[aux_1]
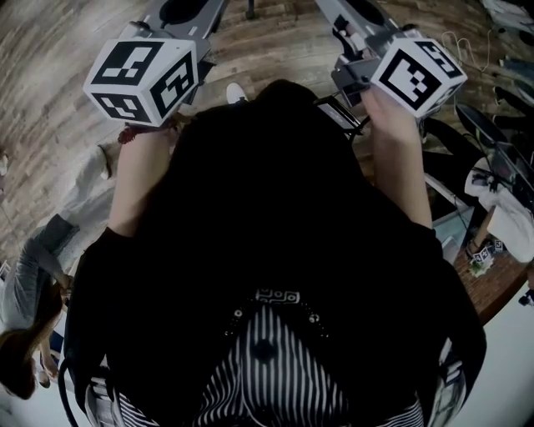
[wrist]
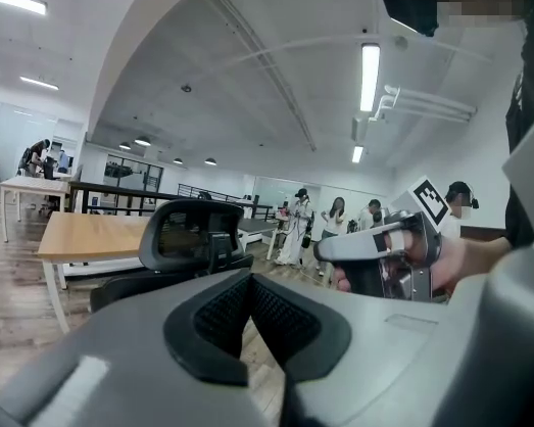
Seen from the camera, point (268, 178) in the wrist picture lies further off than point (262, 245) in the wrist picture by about one hundred sixty-six centimetres.
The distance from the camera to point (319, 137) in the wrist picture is four hundred forty centimetres.
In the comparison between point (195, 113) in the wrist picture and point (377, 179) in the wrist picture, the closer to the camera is point (195, 113) in the wrist picture.
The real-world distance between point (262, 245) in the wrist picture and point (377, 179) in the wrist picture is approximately four hundred thirty-six centimetres.
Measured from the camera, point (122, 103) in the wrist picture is two hundred ninety-one centimetres away.
